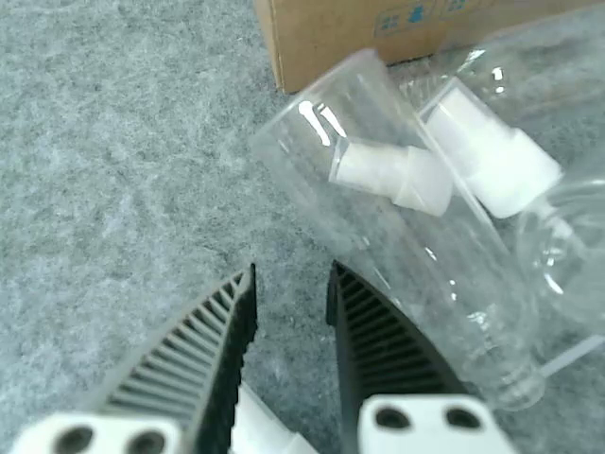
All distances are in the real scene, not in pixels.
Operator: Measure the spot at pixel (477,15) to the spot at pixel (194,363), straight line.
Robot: It's about 5.9 in.
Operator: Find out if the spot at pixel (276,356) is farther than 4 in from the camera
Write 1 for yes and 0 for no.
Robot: 1
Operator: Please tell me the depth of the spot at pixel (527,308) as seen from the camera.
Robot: About 5.5 in from the camera.
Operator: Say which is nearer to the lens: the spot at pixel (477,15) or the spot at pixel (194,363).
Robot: The closer one is the spot at pixel (194,363).
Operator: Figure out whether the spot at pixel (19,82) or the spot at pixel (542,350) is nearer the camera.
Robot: I'd say the spot at pixel (542,350).
